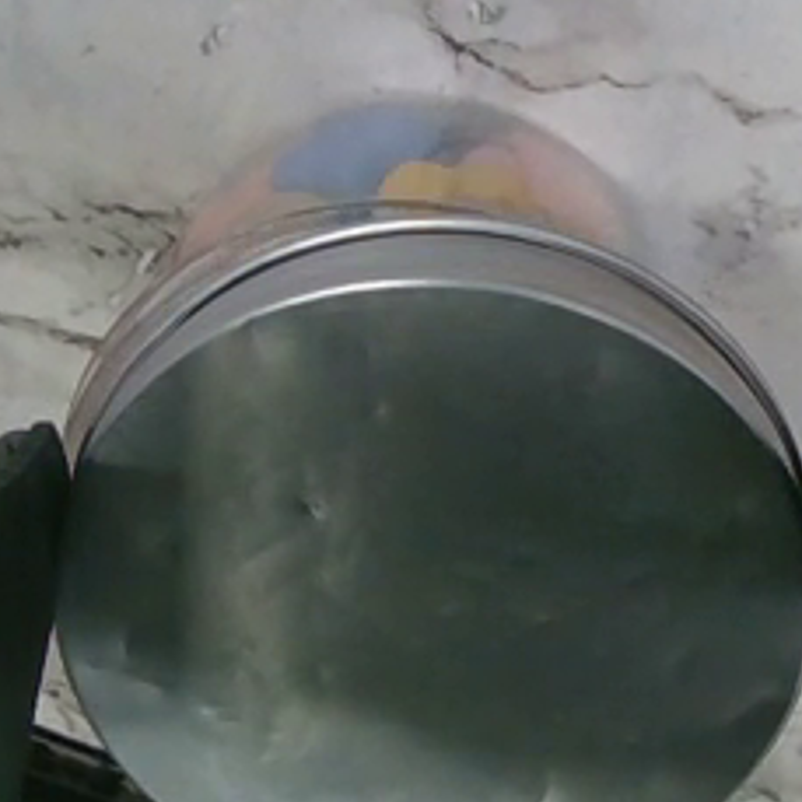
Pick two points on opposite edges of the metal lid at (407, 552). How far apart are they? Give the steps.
Real size ~ 7.8 cm
Opposite edges: (135, 778), (699, 312)
Apparent size = sqrt((699 - 135)**2 + (778 - 312)**2) = 732 px
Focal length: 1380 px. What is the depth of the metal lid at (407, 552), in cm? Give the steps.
Depth = focal length * real size / apparent size = 1380 * 7.8 / 732 = 14.7 cm
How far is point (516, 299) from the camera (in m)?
0.13
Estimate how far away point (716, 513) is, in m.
0.14
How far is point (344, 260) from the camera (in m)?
0.13
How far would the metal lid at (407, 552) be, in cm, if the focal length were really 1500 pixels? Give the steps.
Depth = focal length * real size / apparent size = 1500 * 7.8 / 732 = 16.0 cm
